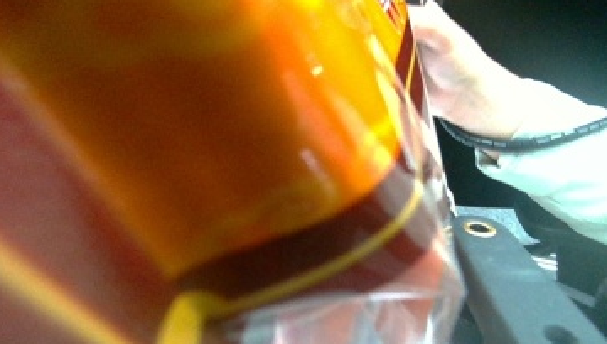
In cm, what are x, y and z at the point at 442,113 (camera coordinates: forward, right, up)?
(33.1, 12.7, 5.3)

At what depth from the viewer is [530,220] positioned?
16.23 inches

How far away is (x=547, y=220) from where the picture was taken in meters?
0.40

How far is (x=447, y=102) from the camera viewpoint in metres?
0.32

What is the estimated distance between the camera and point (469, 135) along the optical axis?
34.0 cm

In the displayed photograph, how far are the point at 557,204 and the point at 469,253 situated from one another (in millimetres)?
350

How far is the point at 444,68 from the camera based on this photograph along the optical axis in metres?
0.29

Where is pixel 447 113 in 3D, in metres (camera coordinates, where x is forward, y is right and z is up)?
(0.330, 0.131, 0.053)

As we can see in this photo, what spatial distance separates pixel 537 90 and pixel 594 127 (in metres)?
0.06

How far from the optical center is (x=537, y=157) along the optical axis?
330 millimetres

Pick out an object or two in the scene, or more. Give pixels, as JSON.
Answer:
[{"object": "bag", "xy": [193, 149]}]

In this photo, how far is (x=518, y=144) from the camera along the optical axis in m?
0.33

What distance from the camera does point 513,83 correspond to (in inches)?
12.60

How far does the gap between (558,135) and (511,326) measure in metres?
0.34
